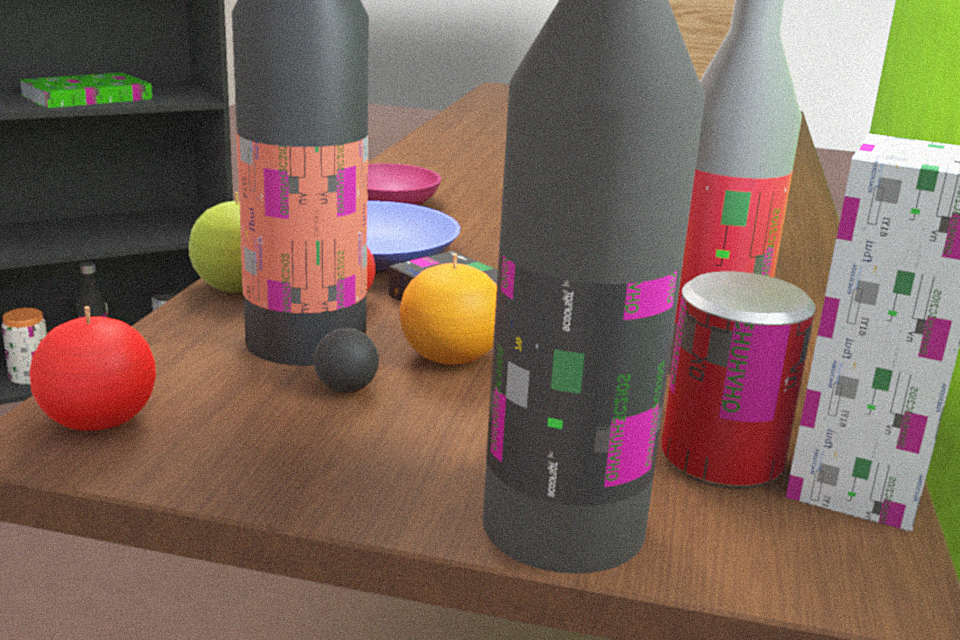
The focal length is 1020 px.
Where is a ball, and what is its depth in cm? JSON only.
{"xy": [346, 360], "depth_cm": 65.3}
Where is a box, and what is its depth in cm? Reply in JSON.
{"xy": [884, 335], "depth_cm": 52.9}
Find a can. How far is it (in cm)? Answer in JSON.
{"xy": [736, 378], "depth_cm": 56.0}
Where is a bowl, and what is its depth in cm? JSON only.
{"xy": [401, 181], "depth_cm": 111.9}
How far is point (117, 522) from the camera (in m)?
0.553
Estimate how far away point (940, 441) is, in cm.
101.4
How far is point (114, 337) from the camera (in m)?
0.595
